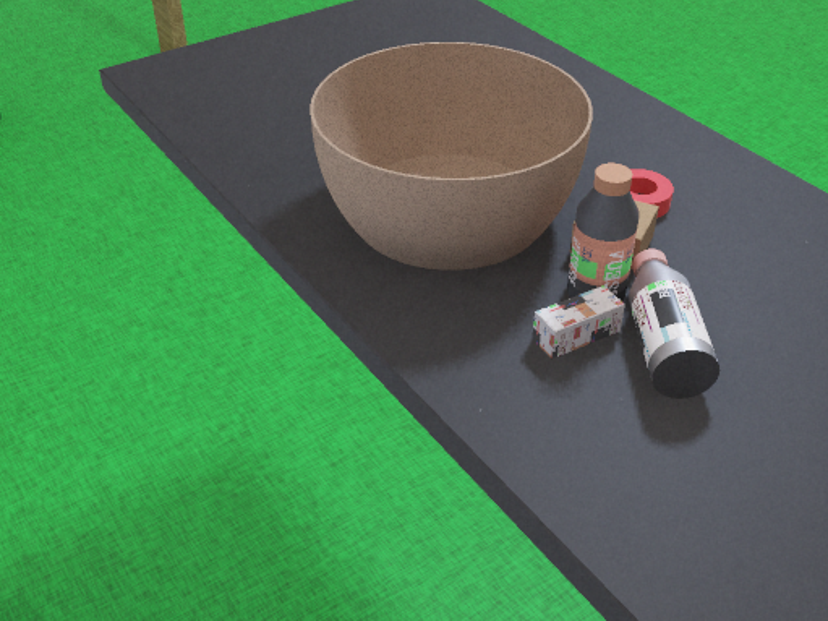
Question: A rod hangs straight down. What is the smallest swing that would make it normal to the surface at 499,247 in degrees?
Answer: 66

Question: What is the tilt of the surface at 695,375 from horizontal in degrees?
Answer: 90

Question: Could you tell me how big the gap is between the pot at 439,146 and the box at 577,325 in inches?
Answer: 3.2

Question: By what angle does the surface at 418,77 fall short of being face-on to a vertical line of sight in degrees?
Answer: 83

